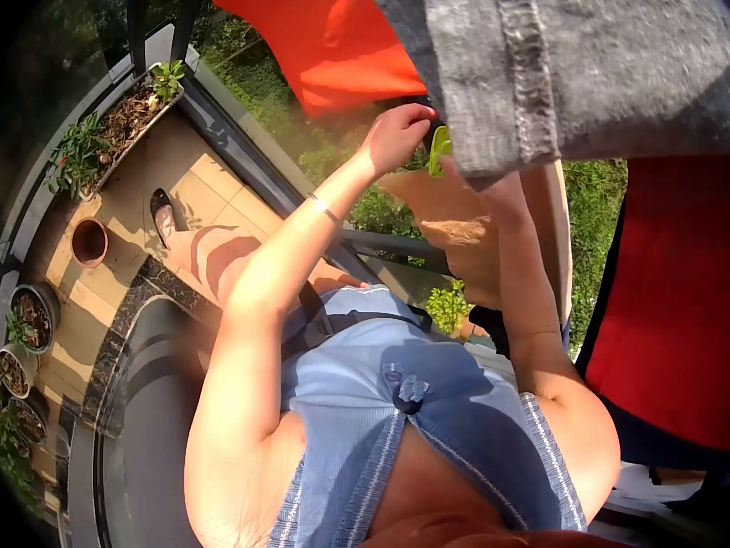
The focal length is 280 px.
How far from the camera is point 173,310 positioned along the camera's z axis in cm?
85.3

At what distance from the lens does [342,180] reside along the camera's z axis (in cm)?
28.7

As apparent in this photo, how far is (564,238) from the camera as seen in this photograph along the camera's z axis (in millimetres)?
381

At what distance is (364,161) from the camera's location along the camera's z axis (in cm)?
28.3

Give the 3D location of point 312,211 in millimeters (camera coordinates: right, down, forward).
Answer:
(-55, -65, 287)

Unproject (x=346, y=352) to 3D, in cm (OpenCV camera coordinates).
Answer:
(-1.9, 8.0, 28.1)

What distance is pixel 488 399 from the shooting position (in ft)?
0.67

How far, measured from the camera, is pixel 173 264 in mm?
862

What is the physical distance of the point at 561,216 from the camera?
35.1cm

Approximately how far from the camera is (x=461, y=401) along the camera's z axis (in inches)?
8.09

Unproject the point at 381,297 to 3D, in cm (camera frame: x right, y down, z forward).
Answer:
(2.5, 3.8, 44.7)

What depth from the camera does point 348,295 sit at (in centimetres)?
42.4
